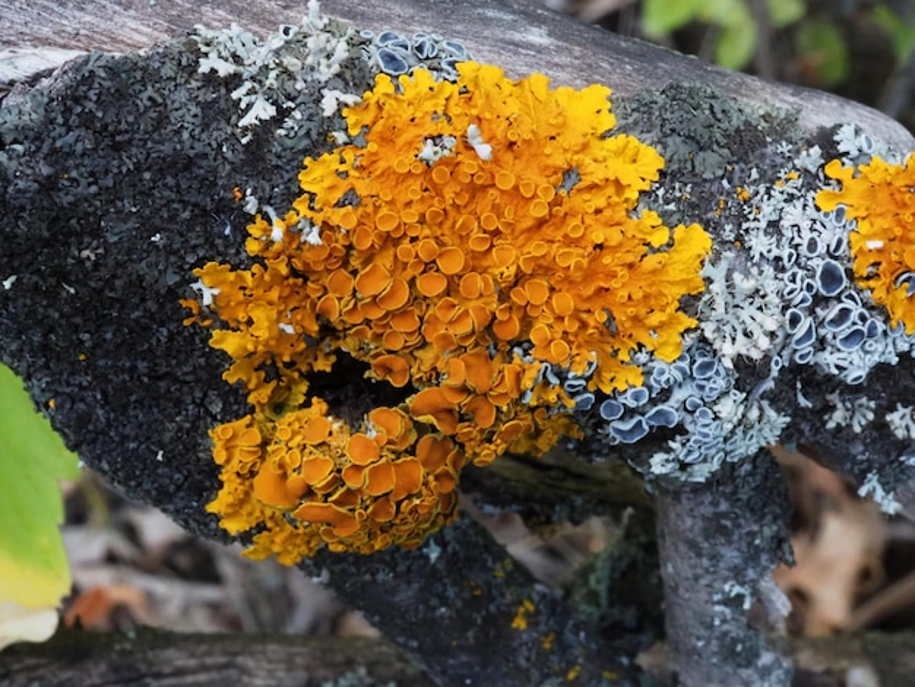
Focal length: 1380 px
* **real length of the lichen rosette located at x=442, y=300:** 52 millimeters.
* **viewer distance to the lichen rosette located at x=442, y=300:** 129 millimeters.
